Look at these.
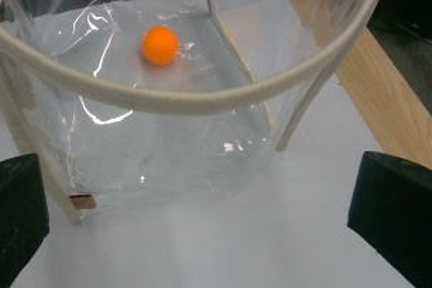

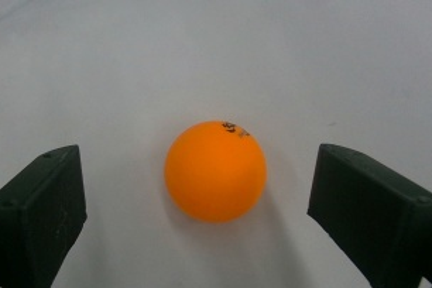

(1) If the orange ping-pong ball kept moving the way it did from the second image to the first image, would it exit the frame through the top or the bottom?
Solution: the top
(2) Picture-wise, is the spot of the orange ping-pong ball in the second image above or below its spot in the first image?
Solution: below
